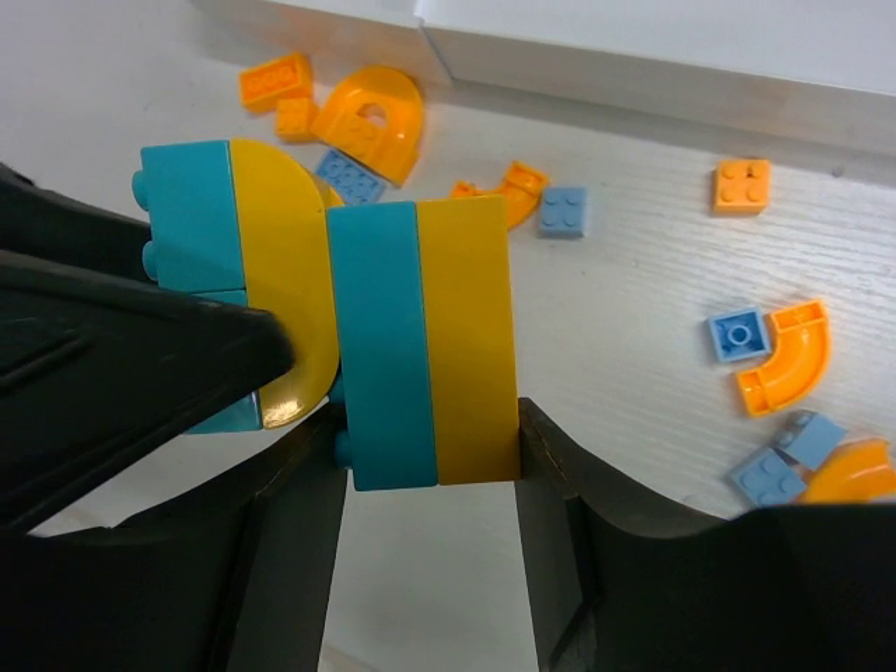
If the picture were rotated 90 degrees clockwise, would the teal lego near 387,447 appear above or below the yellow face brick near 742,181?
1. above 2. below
1.
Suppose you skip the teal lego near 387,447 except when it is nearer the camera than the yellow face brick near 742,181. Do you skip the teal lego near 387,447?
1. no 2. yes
1.
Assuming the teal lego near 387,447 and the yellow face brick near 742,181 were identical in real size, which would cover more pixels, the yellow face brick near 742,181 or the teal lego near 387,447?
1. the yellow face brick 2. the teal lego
2.
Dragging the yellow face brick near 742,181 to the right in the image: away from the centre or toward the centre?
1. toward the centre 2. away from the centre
2.
